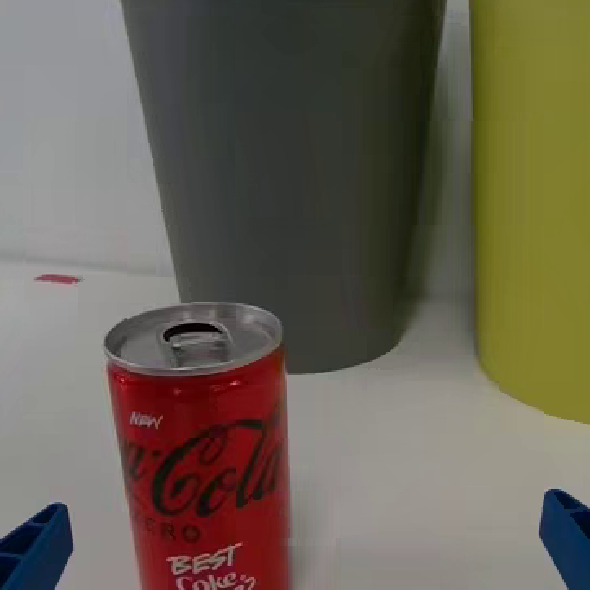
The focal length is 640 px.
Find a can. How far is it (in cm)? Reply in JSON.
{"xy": [198, 475], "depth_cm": 17.6}
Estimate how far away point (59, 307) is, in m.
0.54
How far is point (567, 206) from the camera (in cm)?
29.7
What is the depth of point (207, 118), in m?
0.34
